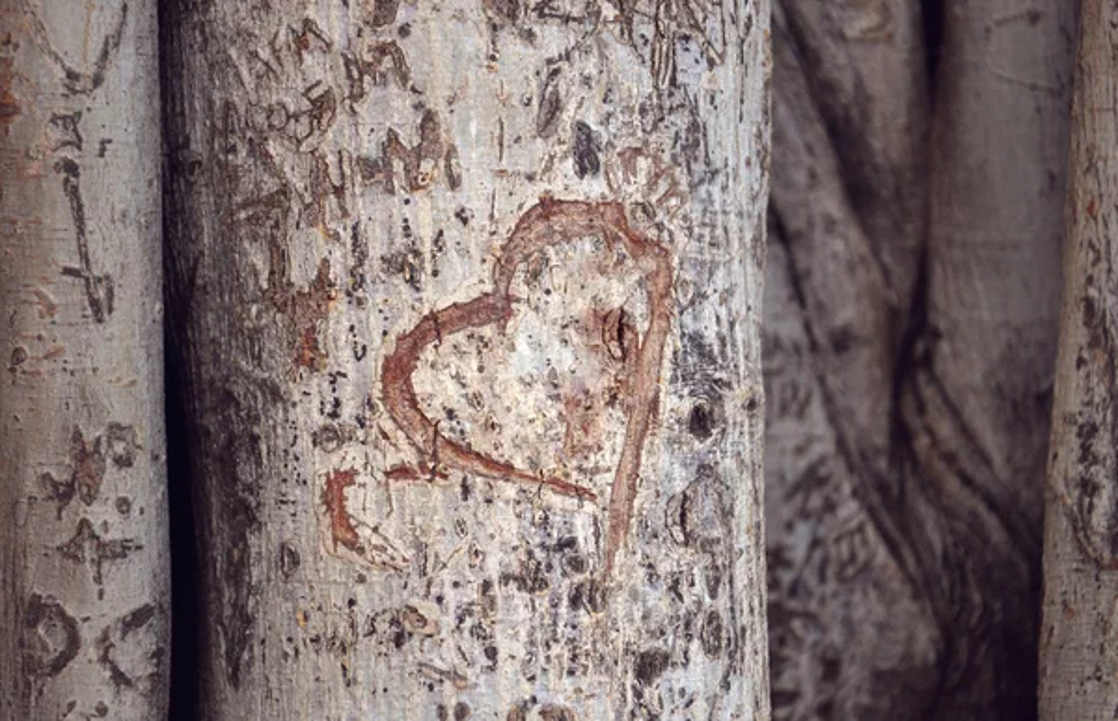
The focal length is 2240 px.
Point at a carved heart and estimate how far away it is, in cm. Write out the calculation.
Position in the image: (500, 313)
Endpoints: (463, 470), (627, 220)
Size in pixels = sqrt((627 - 463)**2 + (470 - 220)**2) = 299 px
Actual size ~ 12.0 cm
Depth = focal length * actual size / size in pixels = 2240 * 12.0 / 299 = 89.9 cm
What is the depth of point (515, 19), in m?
0.899
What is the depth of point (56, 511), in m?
0.943
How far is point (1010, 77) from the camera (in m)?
1.186
